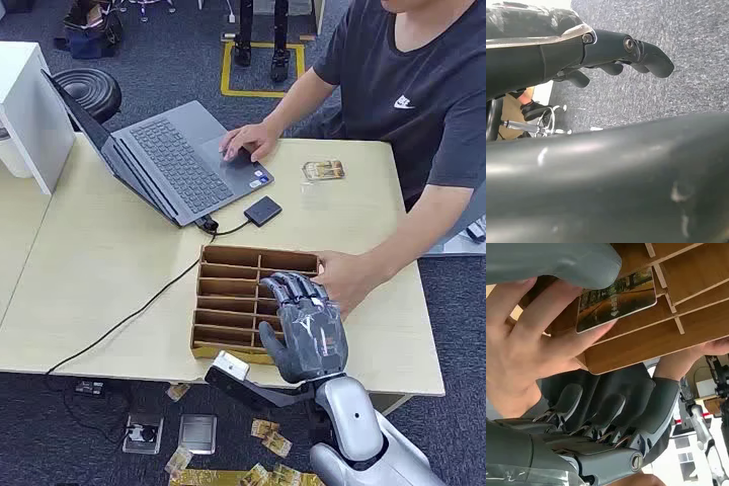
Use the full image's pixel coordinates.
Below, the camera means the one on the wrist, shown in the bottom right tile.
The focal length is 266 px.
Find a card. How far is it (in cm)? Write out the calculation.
Position in the image: (616, 299)
Edge pixels: (577, 314), (654, 285)
Apparent size = √((654 - 577)² + (314 - 285)²) = 82 px
Actual size ≈ 5.3 cm
Distance = focal length · actual size / apparent size = 266 · 5.3 / 82 = 17.2 cm
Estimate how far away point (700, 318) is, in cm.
22.5
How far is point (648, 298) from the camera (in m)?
0.156
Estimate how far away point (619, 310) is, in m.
0.162
